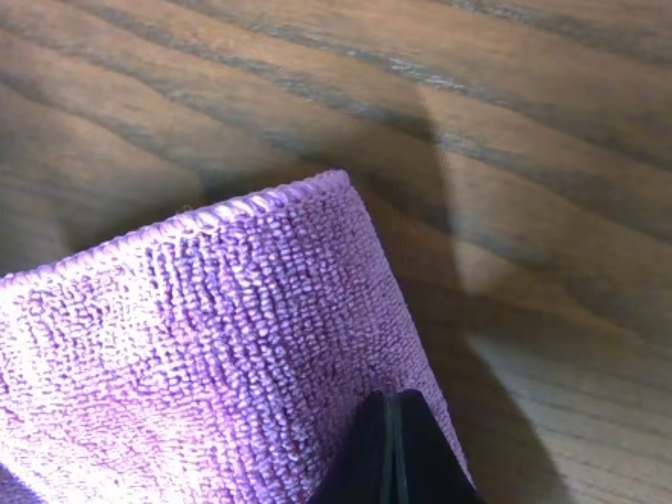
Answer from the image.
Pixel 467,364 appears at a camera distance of 114 mm.
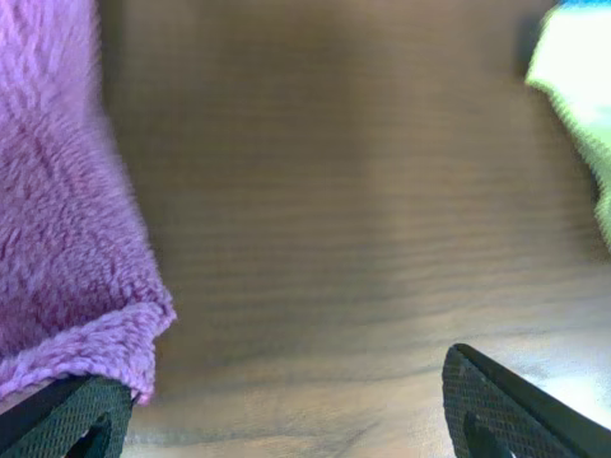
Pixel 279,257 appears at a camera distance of 137 mm.
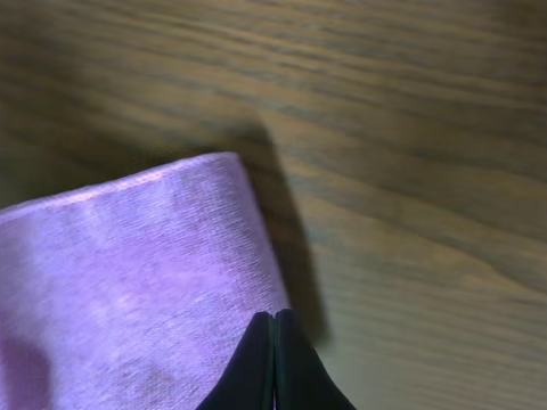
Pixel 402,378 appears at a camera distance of 169 mm.
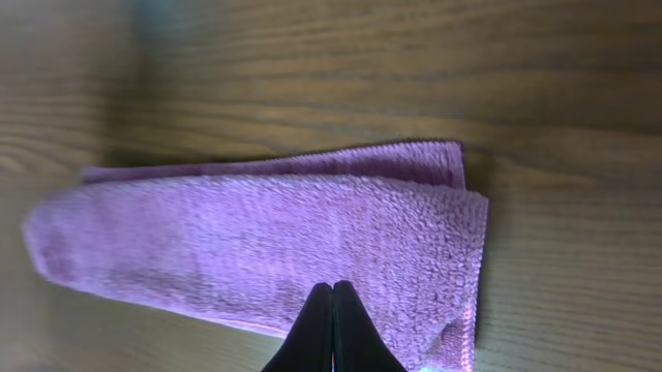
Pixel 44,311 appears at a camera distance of 320 mm.
